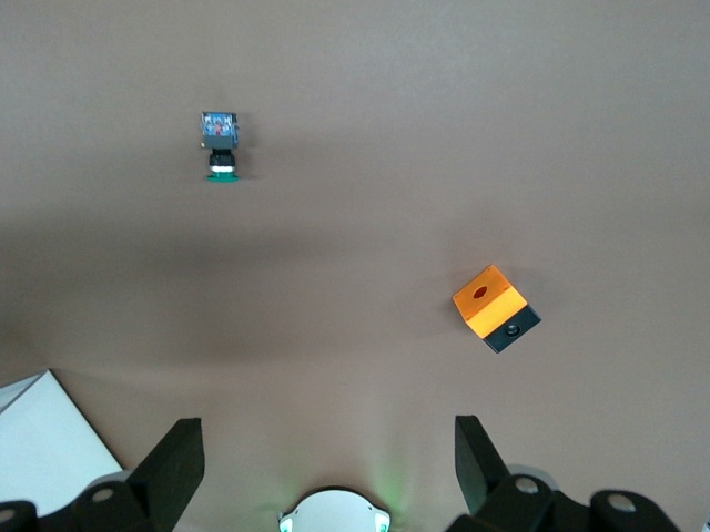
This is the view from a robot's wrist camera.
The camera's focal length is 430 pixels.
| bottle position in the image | No bottle in this image. |
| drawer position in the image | Can't see any drawer. |
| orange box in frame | Yes. |
